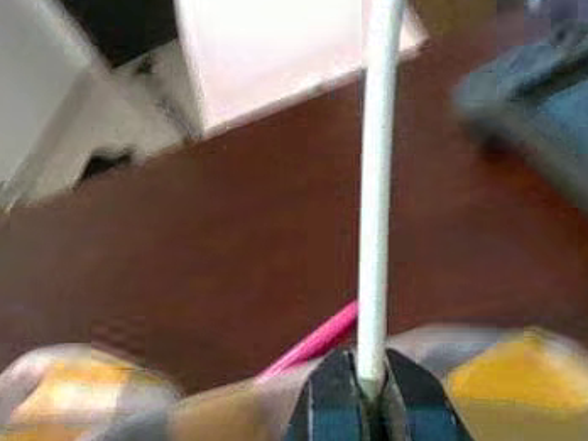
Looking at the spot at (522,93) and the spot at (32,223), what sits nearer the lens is the spot at (522,93).
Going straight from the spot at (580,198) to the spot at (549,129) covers 45 mm.
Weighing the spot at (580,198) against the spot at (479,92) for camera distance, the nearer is the spot at (580,198).
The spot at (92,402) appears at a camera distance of 329 mm.
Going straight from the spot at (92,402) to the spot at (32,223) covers 381 mm.
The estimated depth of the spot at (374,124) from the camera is 98 mm.
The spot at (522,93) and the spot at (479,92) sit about 29 mm from each other.
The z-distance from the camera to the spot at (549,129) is 337 mm.
